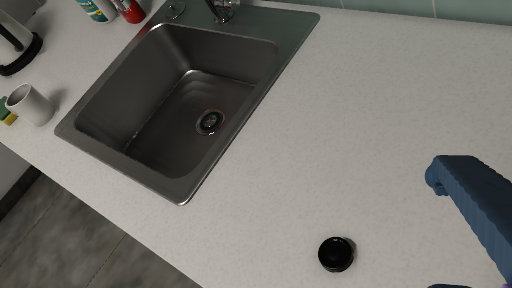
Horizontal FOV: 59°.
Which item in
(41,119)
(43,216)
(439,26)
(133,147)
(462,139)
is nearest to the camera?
(462,139)

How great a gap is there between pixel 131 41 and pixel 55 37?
397 mm

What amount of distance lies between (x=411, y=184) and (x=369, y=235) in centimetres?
9.9

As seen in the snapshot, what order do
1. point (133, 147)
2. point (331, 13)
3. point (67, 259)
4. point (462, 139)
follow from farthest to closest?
1. point (67, 259)
2. point (133, 147)
3. point (331, 13)
4. point (462, 139)

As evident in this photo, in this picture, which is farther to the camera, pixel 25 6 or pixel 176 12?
pixel 25 6

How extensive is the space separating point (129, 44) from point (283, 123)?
61.3cm

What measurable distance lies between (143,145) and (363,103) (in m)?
0.682

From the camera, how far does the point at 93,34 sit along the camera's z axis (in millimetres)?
1376

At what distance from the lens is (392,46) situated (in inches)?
32.88

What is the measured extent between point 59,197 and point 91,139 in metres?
1.607

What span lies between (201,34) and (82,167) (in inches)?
17.36

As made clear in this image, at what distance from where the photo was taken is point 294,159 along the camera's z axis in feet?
2.562

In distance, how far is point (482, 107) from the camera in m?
0.687

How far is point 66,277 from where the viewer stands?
2117 mm

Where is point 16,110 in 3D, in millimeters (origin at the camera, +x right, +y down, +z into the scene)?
(-605, -85, 1139)

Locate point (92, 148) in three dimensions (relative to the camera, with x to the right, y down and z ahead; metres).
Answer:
(-0.377, 0.010, 1.040)

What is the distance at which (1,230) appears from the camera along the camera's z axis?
252.9cm

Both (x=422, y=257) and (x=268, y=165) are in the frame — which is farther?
(x=268, y=165)

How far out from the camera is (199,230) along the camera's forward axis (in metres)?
0.779

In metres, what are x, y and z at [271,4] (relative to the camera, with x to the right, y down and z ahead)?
(0.037, -0.332, 1.074)

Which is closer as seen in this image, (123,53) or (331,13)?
(331,13)

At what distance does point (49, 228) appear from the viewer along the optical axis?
93.20 inches

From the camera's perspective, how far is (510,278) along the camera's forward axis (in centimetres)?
17.7
